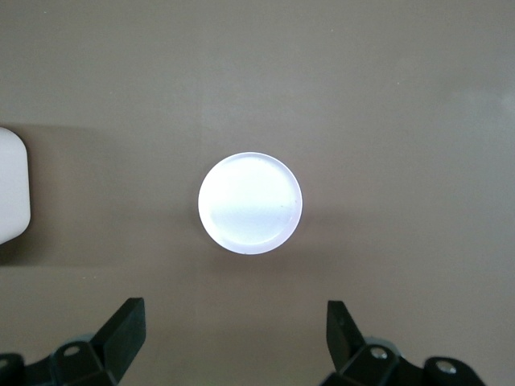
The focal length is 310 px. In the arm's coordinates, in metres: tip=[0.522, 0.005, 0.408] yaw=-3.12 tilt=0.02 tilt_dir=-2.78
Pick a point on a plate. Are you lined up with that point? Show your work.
Plate: pixel (249, 195)
Spot straight below the gripper: (247, 202)
Gap right in the image ≈ 0.005 m
Gap up in the image ≈ 0.014 m
Image right, in the arm's axes = (cos(yaw), sin(yaw)) = (cos(-3.12), sin(-3.12)) = (-1.000, -0.022)
Image up, in the arm's axes = (-sin(yaw), cos(yaw)) = (0.022, -1.000)
Move = gap right × image right + gap up × image up = 0.005 × (-1.000, -0.022) + 0.014 × (0.022, -1.000) = (-0.005, -0.014) m
New position = tip + move = (0.522, 0.005) + (-0.005, -0.014) = (0.517, -0.009) m
Length of the move = √((-0.005)² + (-0.014)²) = 0.015 m
Lined up (within 0.02 m)? 0.015 < 0.02, so yes
